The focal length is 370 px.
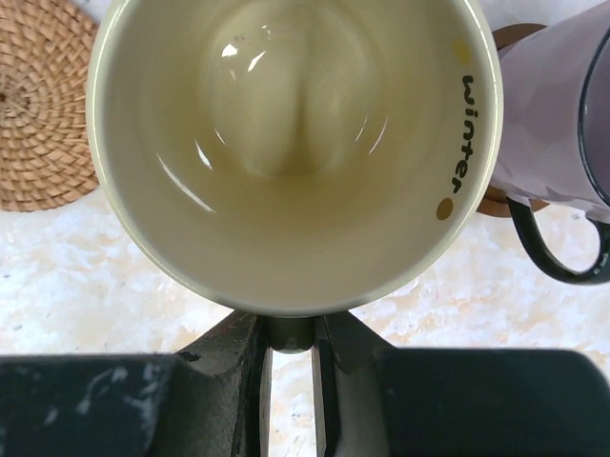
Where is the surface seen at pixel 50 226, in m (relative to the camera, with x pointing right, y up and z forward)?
(-0.132, 0.003, 0.192)

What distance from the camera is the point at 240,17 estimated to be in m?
0.119

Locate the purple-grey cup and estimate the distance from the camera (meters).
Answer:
(553, 125), 0.142 meters

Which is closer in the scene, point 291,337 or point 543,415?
point 543,415

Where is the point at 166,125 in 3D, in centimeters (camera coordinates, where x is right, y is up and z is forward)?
(-3.8, 3.0, 10.3)

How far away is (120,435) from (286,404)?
0.233 metres

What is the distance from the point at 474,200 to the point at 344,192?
1.93 inches

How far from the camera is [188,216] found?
0.100 metres

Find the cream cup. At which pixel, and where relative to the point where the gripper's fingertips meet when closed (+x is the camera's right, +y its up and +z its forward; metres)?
[287, 143], offset (-0.003, 0.054, -0.006)

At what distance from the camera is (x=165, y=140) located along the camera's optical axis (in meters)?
0.102

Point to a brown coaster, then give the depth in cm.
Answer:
(496, 202), 22.5 cm

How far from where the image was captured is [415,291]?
0.788 ft

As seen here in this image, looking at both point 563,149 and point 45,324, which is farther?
point 45,324

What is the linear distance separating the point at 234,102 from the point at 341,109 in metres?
0.039

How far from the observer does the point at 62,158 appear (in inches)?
7.16

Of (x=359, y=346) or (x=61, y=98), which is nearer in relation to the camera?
(x=359, y=346)

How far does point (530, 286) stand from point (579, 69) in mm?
168

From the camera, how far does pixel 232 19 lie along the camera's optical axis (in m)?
0.118

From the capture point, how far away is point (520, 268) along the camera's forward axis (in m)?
0.251

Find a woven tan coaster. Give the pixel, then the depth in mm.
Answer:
[38, 106], 175 mm

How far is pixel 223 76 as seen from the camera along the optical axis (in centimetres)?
12.8
